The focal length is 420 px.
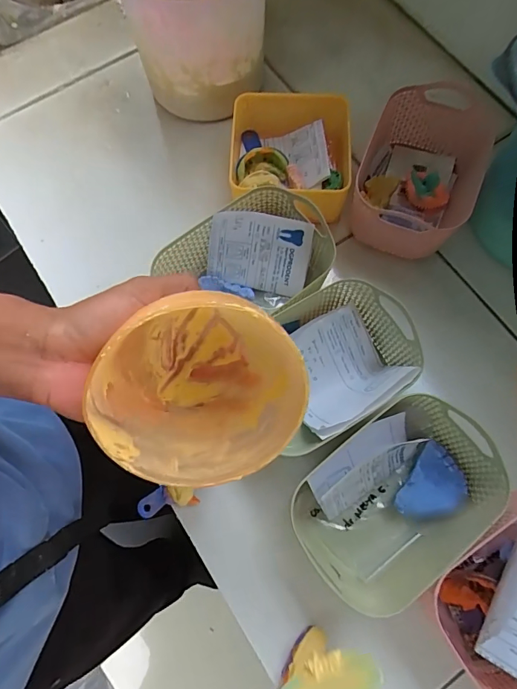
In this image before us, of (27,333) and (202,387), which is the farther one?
(202,387)

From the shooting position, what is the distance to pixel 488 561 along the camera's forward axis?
0.39 m

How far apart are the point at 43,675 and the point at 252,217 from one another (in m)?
0.54

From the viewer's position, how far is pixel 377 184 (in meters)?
0.49

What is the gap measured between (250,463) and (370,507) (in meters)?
0.20

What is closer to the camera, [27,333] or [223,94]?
[27,333]

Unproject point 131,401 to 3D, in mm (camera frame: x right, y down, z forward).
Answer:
(-82, 37, 275)

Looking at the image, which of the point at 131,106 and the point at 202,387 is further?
the point at 131,106

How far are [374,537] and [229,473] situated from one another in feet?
0.71

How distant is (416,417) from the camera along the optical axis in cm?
40.0

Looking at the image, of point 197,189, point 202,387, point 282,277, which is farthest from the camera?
point 197,189

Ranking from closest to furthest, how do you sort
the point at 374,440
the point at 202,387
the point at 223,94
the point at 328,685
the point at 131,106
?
the point at 328,685
the point at 202,387
the point at 374,440
the point at 223,94
the point at 131,106

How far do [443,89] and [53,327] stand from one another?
0.47 m

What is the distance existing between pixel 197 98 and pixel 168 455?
441 millimetres

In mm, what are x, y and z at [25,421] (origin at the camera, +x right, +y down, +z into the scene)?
(-245, 81, 446)

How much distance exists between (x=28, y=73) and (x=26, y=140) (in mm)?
92

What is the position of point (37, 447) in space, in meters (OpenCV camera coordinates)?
(-0.228, 0.107, 0.438)

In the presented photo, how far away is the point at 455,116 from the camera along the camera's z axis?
46.9 centimetres

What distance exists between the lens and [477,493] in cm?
37.0

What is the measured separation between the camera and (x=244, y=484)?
415 millimetres

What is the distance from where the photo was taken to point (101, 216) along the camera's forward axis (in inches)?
26.84

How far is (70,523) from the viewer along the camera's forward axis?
0.45 metres

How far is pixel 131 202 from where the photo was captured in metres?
0.67
